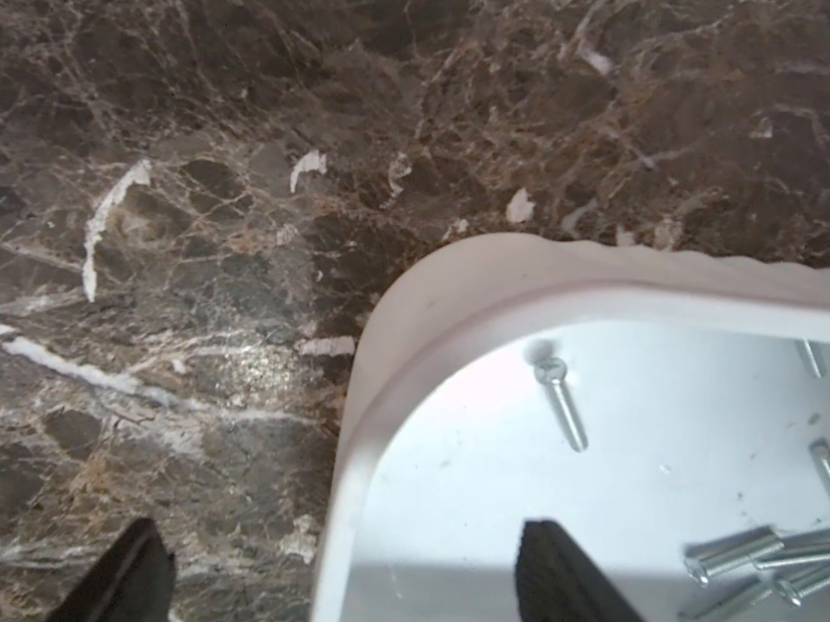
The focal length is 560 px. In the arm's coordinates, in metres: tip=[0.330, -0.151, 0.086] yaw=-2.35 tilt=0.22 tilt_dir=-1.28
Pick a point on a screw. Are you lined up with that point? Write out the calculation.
Screw: at (548, 370)
Going straight down, the gripper lands at: (343, 526)
Gap right in the picture ≈ 0.071 m
Gap up in the picture ≈ -0.012 m, ignoring height (the point only appears above the landing spot because of the viewpoint)
Picture right, in the arm's axes = (cos(yaw), sin(yaw)) = (cos(-2.35), sin(-2.35)) = (-0.703, -0.711)
Picture up, in the arm's axes = (-sin(yaw), cos(yaw)) = (0.711, -0.703)
Move = gap right · picture right + gap up · picture up = 0.071 · (-0.703, -0.711) + (-0.012) · (0.711, -0.703) = (-0.058, -0.042) m
New position = tip + move = (0.330, -0.151) + (-0.058, -0.042) = (0.272, -0.193) m
Distance to move = √((-0.058)² + (-0.042)²) = 0.072 m
Lined up (within 0.02 m)? 0.072 ≥ 0.02, so no
